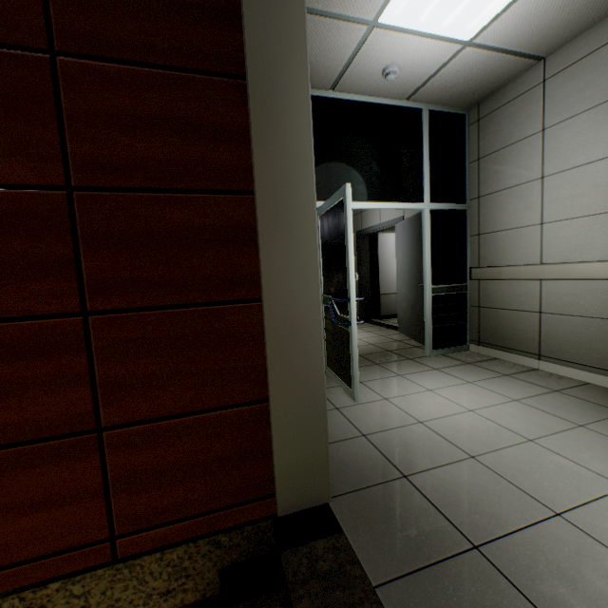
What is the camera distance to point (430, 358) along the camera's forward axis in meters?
4.09

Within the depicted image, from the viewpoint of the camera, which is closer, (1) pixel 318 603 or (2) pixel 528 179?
(1) pixel 318 603

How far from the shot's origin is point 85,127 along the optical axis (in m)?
1.21

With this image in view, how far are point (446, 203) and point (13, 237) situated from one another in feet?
14.2

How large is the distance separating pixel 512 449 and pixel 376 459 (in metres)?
0.89

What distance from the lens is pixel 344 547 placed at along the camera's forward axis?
4.41 ft

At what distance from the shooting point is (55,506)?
127 centimetres

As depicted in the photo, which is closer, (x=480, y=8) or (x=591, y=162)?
(x=480, y=8)

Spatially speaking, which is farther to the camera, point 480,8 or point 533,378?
point 533,378

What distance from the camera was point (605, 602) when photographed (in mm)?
1072

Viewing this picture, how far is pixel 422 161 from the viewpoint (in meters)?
3.95

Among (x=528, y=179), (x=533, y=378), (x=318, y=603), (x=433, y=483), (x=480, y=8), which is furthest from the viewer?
(x=528, y=179)

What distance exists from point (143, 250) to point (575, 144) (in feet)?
12.9

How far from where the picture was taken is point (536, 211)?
3.36 metres

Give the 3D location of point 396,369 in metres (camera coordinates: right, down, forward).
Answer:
(1.14, 0.80, 3.74)

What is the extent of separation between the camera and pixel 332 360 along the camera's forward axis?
11.5ft

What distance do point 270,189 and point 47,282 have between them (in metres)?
0.99

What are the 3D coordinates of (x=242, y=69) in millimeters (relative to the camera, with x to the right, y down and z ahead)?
(-275, -1052, 1365)

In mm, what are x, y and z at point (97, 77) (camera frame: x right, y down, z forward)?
(-820, -900, 1207)

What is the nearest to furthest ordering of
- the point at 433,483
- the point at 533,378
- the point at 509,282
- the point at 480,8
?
the point at 433,483 → the point at 480,8 → the point at 533,378 → the point at 509,282

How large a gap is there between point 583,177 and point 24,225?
424 centimetres

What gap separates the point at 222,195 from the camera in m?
1.38

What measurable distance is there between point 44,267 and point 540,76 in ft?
15.2
